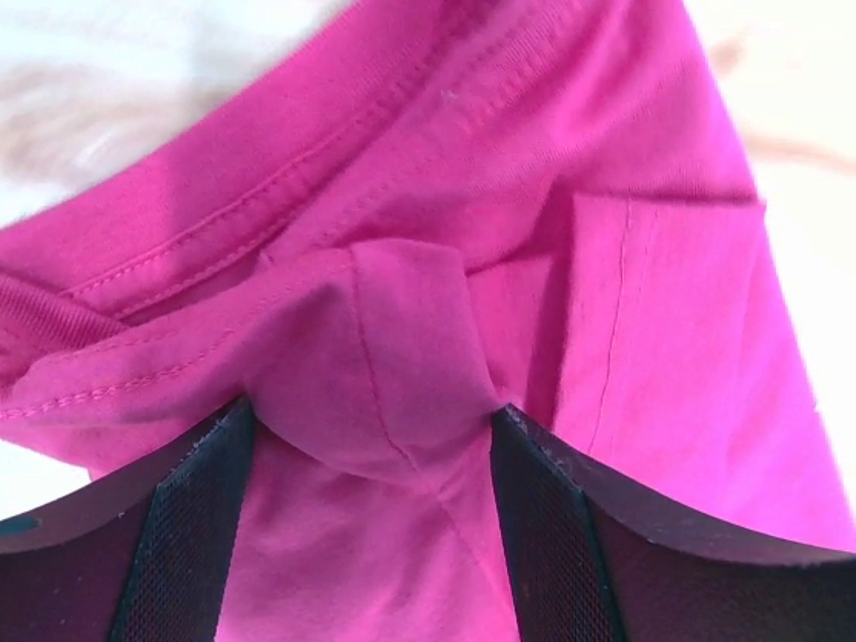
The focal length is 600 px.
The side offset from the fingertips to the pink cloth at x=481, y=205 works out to 2.6 centimeters to the right.
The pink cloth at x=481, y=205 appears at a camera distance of 14.1 centimeters.
